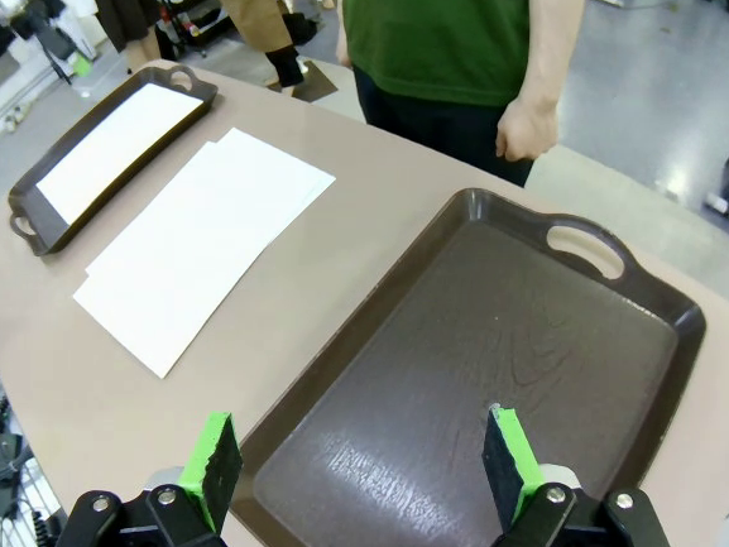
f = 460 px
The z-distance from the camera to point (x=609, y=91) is 191 centimetres.
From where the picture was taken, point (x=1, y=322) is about 53 centimetres away.
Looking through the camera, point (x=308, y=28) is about 241 centimetres away.
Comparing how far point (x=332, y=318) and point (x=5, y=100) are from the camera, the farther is point (x=5, y=100).
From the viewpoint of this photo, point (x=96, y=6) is 159 centimetres away.
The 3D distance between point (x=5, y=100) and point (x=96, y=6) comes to 255 centimetres.
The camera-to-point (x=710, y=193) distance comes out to 152 centimetres.
